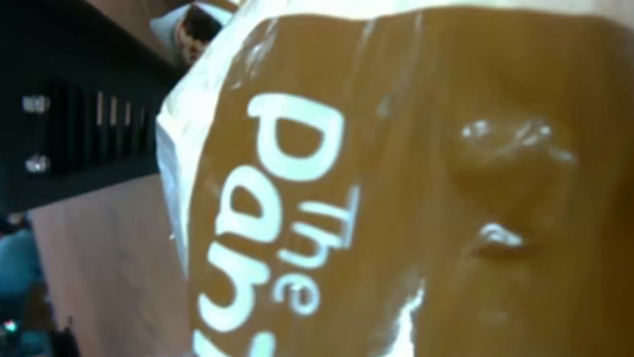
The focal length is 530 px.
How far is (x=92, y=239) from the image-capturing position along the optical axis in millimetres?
425

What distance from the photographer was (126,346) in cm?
36.6

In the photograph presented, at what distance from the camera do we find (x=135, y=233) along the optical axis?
13.07 inches

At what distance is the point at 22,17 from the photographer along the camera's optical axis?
16.5 centimetres

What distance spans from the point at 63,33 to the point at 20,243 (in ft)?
5.610

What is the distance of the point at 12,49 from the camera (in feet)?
0.527

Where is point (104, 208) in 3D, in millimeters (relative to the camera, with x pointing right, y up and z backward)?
(-146, -22, -391)

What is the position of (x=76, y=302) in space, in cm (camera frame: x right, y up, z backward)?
(-21.1, -11.0, -49.6)

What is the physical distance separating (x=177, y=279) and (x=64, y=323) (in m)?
0.332

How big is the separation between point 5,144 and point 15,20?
0.120ft

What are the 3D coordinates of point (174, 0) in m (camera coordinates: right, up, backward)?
(-0.065, 0.082, -0.260)

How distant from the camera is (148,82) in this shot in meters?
0.182

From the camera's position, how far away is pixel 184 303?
0.892ft

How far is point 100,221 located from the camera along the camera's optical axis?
0.402 m

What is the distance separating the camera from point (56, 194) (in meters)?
0.189
